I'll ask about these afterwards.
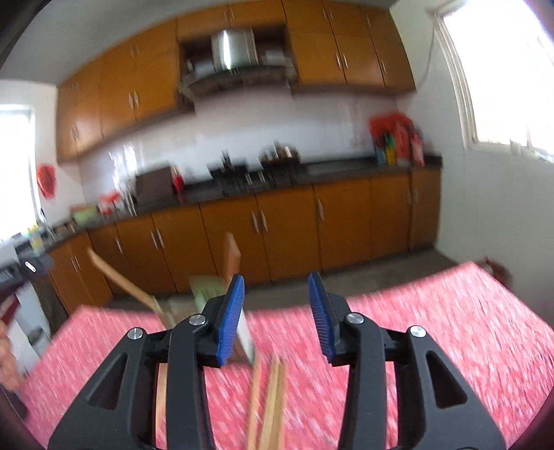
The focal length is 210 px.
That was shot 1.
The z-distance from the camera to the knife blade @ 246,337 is 0.31 m.
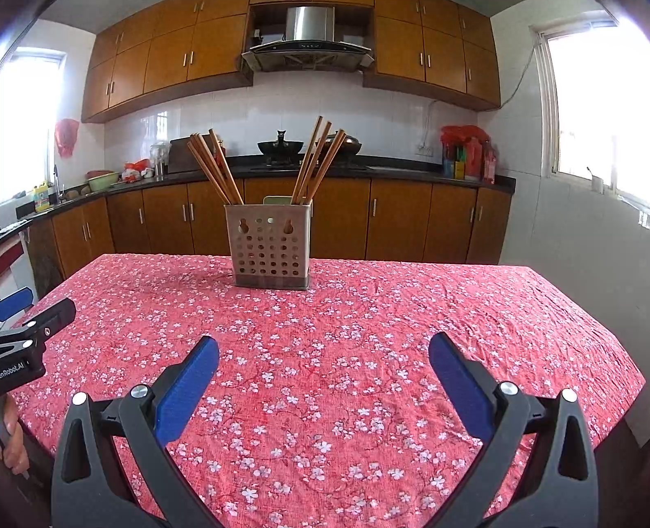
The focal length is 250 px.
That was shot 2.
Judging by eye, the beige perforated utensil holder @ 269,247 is 0.40 m from the camera.
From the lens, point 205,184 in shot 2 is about 1.40 m away.
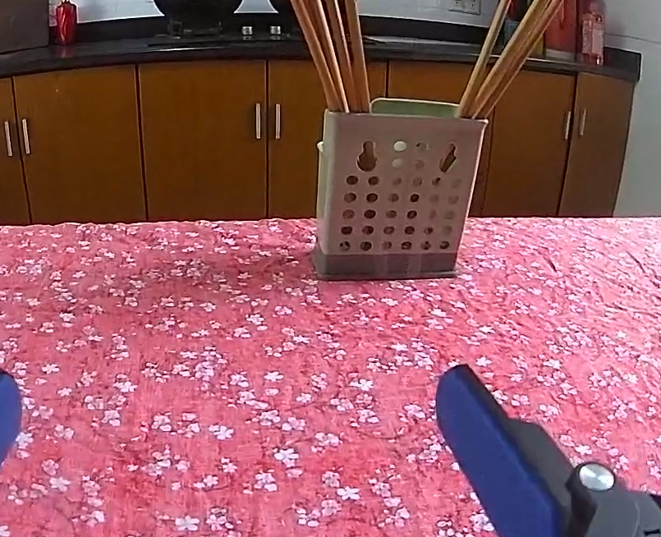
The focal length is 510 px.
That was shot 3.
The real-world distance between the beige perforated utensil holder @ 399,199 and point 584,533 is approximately 0.37 m.
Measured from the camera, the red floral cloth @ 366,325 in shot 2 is 0.34 m away.
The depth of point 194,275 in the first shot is 1.48 m.
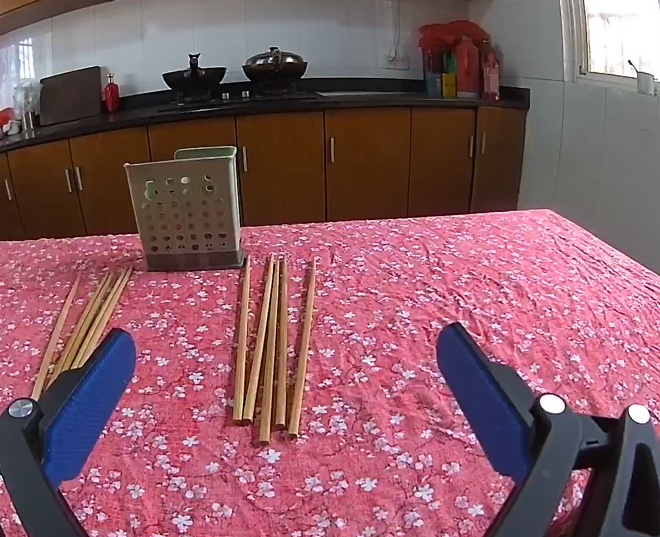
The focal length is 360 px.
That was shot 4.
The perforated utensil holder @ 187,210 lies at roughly 0.40 m from the camera.
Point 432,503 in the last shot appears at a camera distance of 0.19 m.
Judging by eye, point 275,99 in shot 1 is 1.67 m from the camera.
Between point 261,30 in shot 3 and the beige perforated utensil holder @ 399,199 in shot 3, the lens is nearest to the beige perforated utensil holder @ 399,199 in shot 3.
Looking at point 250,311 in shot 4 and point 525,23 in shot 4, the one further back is point 525,23 in shot 4.
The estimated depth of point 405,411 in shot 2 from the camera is 0.21 m.
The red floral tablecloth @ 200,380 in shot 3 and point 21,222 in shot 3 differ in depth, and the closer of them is the red floral tablecloth @ 200,380 in shot 3.
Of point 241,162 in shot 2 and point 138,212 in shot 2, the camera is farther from point 241,162 in shot 2.
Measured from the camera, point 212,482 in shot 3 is 0.24 m away.
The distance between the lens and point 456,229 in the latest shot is 0.56 m.
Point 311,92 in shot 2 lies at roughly 1.71 m from the camera.
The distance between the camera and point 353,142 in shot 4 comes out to 1.53 m.
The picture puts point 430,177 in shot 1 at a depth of 1.37 m.
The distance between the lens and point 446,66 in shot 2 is 1.32 m.
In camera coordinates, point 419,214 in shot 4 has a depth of 1.78 m.
